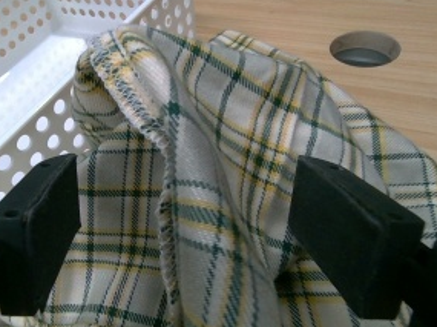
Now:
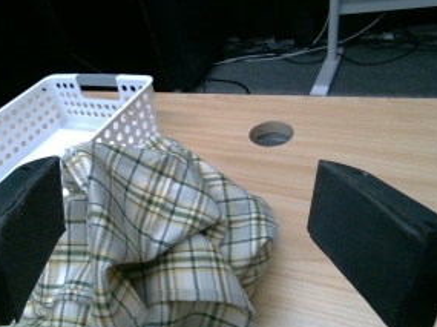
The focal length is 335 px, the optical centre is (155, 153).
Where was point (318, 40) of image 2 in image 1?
out of view
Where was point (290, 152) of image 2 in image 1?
[401, 77]
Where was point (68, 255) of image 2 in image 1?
[88, 251]
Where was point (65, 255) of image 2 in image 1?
[83, 251]
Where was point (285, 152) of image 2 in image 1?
[394, 77]
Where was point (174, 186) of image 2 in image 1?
[301, 130]
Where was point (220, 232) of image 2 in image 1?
hidden
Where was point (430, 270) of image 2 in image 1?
on the gripper
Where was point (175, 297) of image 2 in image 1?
out of view
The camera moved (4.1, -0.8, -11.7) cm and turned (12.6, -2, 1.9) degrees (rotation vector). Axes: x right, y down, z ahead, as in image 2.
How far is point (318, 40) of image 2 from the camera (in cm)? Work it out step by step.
In image 1: out of view, so can't triangulate
Estimated depth ≈ 177.7 cm
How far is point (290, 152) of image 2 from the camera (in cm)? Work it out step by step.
In image 1: (401, 77)
Lens distortion: small
Without the rotation = (401, 77) rotated by (-12.6, 2, -1.9) degrees = (411, 143)
Disparity in x = 411 − 290 = 121 px
Pixels from centre = 411 − 155 = 256 px
Depth = (focal length × move right − pixels from centre × move ahead) ÷ disparity = (335 × 4.1 − 256 × (-11.7)) ÷ 121 = (1373.5 − (-2995.2)) ÷ 121 = 4368.7 ÷ 121 = 36.1 cm
